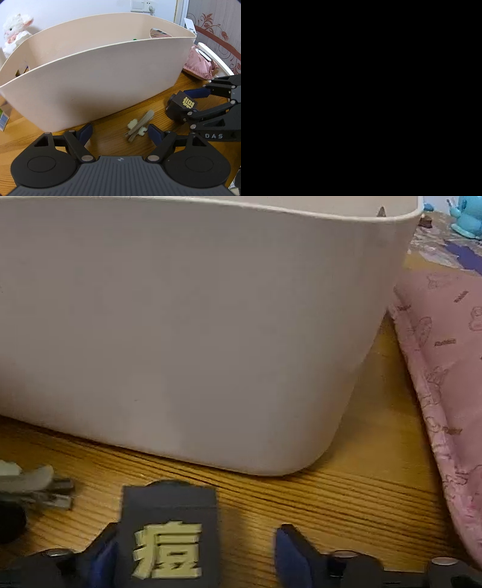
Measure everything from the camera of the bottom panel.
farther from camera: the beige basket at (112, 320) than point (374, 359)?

no

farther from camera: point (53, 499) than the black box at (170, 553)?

yes

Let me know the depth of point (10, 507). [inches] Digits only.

5.7

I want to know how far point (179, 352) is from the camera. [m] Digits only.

0.139

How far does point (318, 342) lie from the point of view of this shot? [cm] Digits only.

13.0

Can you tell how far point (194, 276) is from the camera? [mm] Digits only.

117

